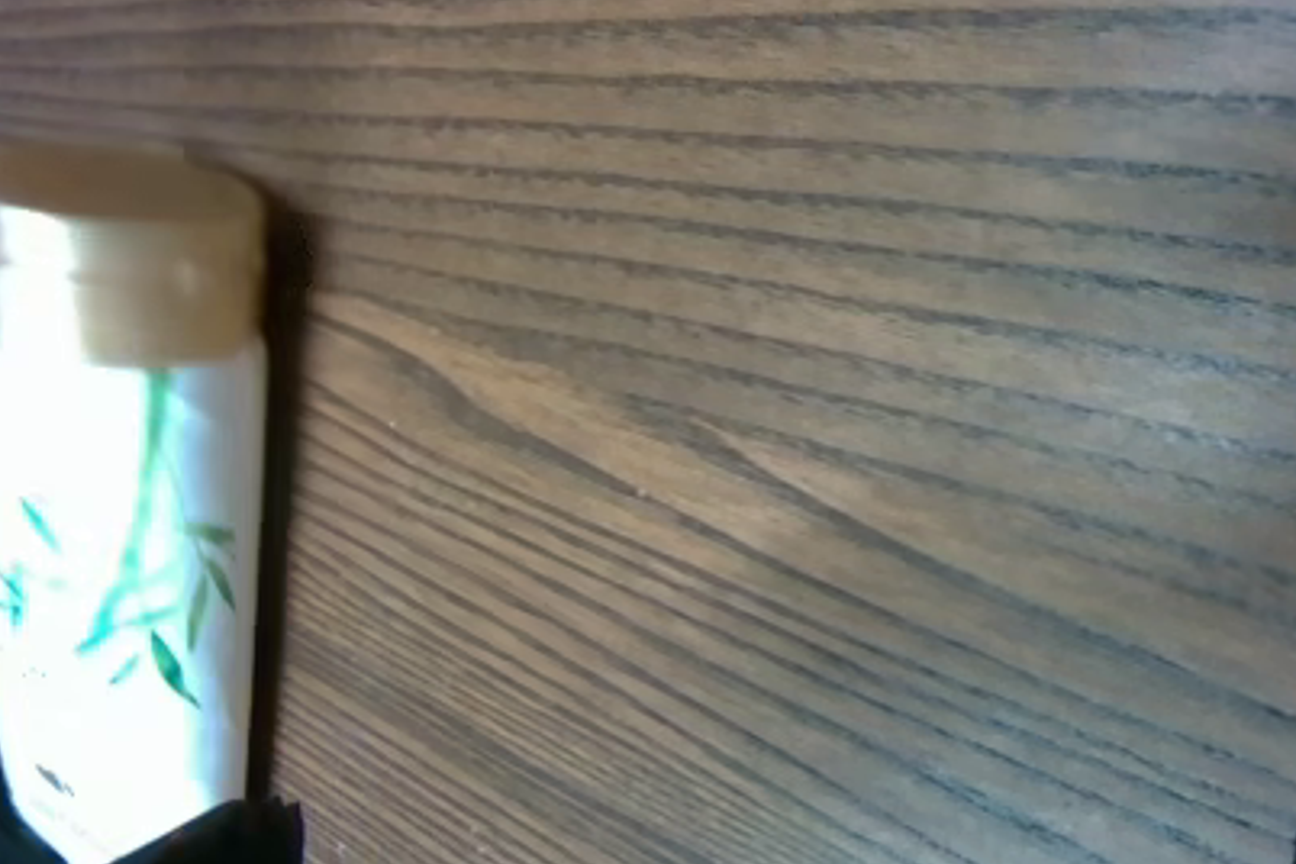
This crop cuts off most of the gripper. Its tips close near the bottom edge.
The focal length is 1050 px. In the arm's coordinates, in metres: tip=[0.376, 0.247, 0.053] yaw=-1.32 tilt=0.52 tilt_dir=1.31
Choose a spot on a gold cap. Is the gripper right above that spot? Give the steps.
Gold cap: at (104, 246)
Spot straight below the gripper: (984, 658)
Error right in the picture ≈ -0.140 m
Error up in the picture ≈ 0.058 m
Picture right, in the arm's axes = (cos(yaw), sin(yaw)) = (cos(-1.32), sin(-1.32)) = (0.248, -0.969)
Picture up, in the arm's axes = (-sin(yaw), cos(yaw)) = (0.969, 0.248)
Move = error right · picture right + error up · picture up = -0.140 · (0.248, -0.969) + 0.058 · (0.969, 0.248) = (0.021, 0.150) m
Target = tip + move = (0.376, 0.247) + (0.021, 0.150) = (0.397, 0.397) m
Length of the move = √(0.021² + 0.150²) = 0.151 m
Lined up (within 0.02 m)? 0.151 ≥ 0.02, so no
